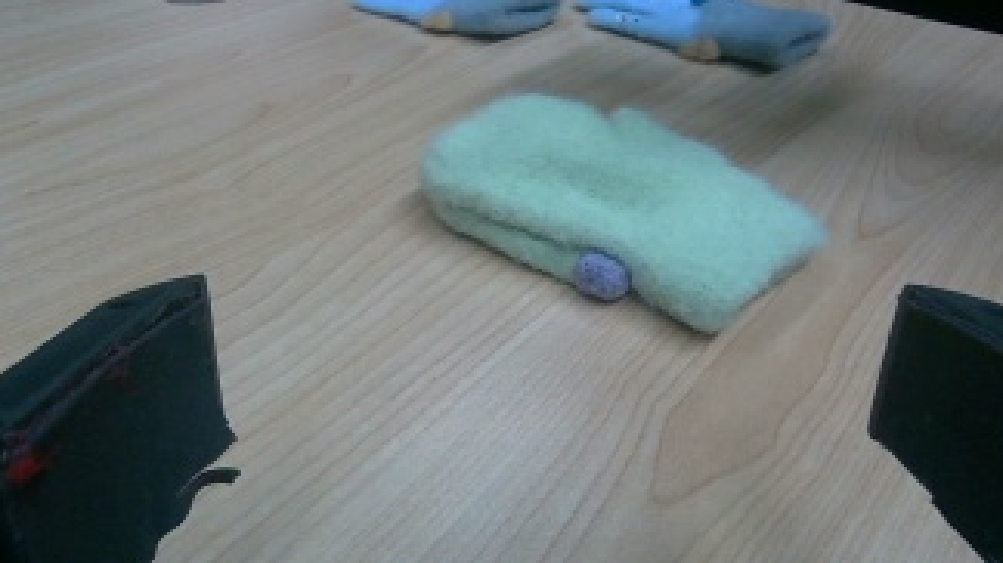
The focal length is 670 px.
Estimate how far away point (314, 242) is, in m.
0.211
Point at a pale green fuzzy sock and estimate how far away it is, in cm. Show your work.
Location: (558, 180)
Edge pixels: (456, 127), (774, 280)
Size in pixels = sqrt((774 - 456)^2 + (280 - 127)^2) = 353 px
Actual size: about 10.5 cm
Depth = focal length * actual size / size in pixels = 670 * 10.5 / 353 = 19.9 cm
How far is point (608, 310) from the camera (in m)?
0.188
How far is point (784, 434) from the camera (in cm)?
15.5
